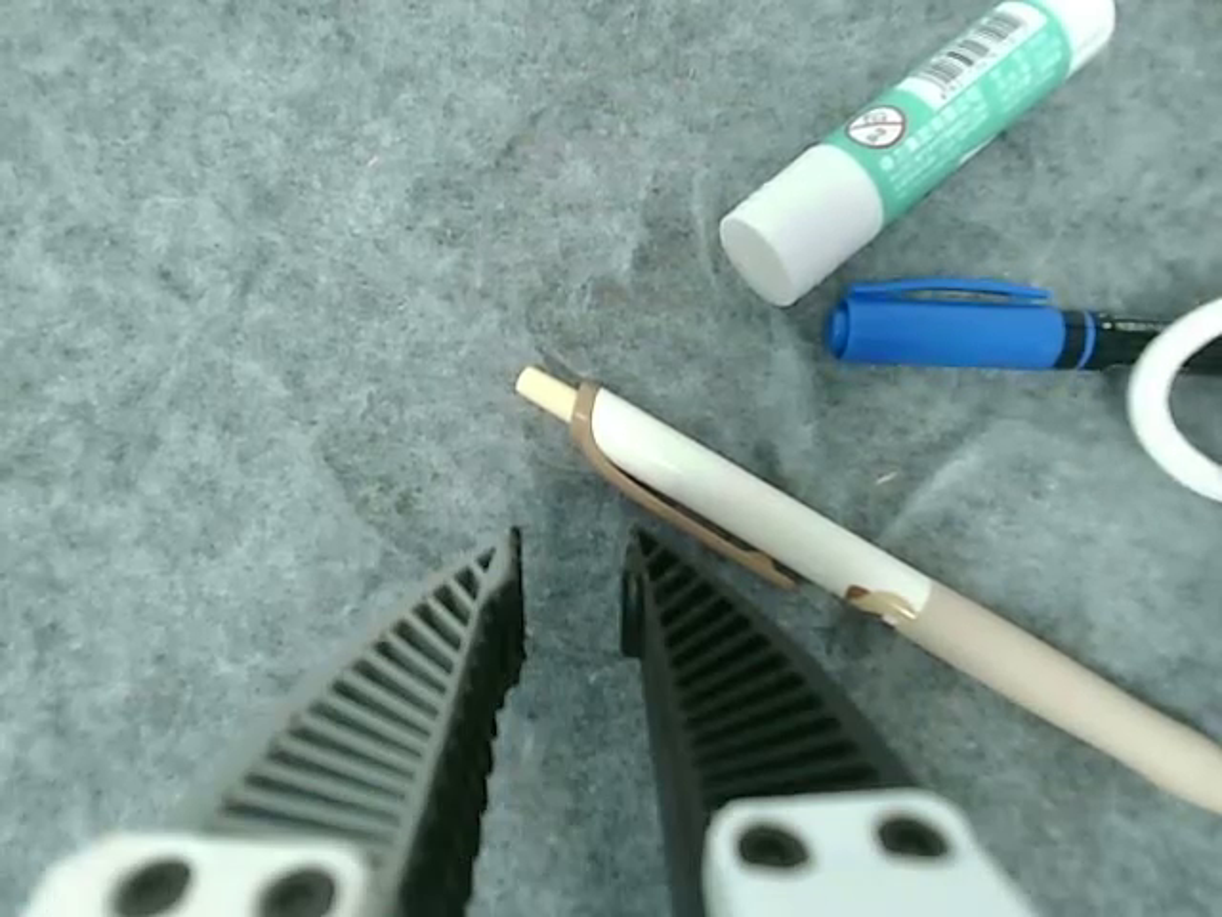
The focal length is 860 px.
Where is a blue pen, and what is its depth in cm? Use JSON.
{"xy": [923, 319], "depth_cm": 16.0}
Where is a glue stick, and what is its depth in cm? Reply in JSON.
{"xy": [825, 209], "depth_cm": 15.6}
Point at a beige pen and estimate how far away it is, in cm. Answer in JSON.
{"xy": [663, 469], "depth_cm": 15.3}
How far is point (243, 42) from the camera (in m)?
0.181
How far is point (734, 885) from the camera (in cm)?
7.2
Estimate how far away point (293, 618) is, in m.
0.160
